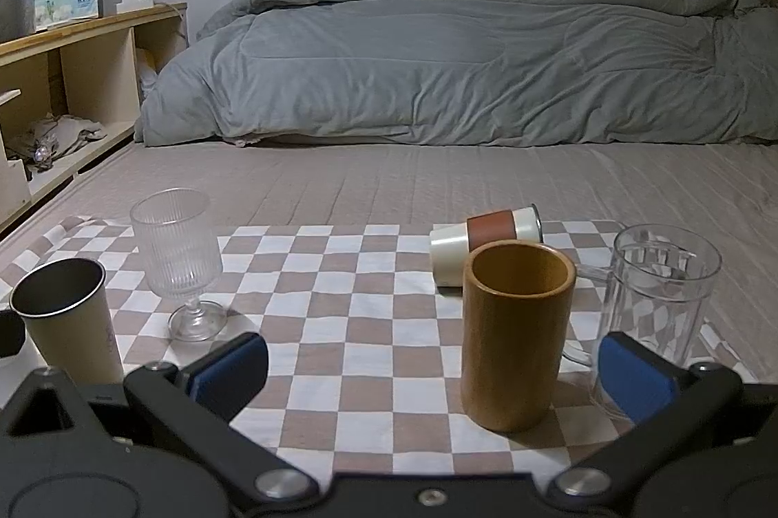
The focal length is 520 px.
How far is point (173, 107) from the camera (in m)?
1.05
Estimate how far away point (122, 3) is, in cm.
111.8
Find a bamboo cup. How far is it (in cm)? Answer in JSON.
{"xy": [516, 334], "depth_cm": 29.9}
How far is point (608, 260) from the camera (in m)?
0.54
